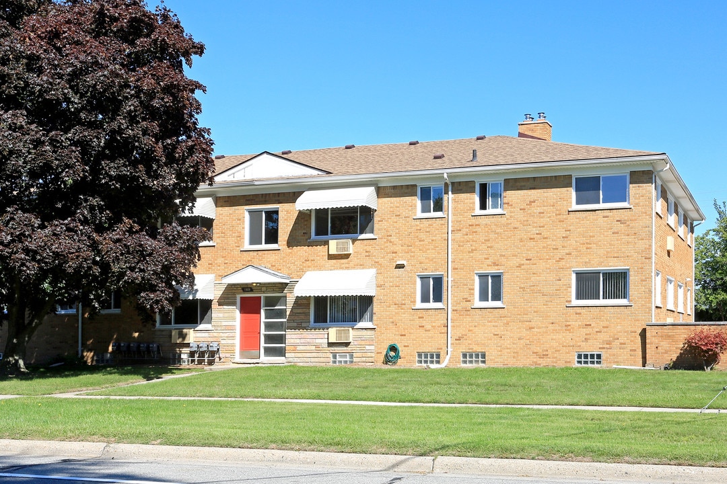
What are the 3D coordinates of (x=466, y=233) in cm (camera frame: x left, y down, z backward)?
(-302, -25, -2477)

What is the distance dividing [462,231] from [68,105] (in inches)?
450

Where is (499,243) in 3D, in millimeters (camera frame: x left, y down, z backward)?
(-3942, 49, -24438)

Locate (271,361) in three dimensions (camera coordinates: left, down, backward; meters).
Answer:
(2.91, 3.79, -26.66)

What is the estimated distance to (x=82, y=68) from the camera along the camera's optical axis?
19938mm

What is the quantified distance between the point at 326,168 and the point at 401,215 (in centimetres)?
332

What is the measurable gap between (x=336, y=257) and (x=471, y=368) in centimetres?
586

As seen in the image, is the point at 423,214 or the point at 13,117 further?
the point at 423,214

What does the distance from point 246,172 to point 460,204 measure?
715 cm

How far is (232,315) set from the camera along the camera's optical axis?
88.7 feet

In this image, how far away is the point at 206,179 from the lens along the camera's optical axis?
2248 centimetres

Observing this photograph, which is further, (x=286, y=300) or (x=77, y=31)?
(x=286, y=300)

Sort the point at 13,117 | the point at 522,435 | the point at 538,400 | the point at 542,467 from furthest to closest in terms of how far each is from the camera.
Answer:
the point at 13,117
the point at 538,400
the point at 522,435
the point at 542,467

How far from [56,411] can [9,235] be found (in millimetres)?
5831

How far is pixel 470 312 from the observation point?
2458 cm

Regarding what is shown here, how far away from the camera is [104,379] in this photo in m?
21.6

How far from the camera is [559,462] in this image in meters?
9.55

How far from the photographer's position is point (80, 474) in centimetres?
970

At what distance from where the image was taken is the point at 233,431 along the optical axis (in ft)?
39.0

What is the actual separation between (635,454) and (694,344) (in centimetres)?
1315

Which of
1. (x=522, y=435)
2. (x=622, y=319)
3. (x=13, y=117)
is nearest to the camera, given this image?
(x=522, y=435)

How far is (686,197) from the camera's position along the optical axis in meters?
28.3

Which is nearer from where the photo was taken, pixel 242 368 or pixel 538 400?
pixel 538 400
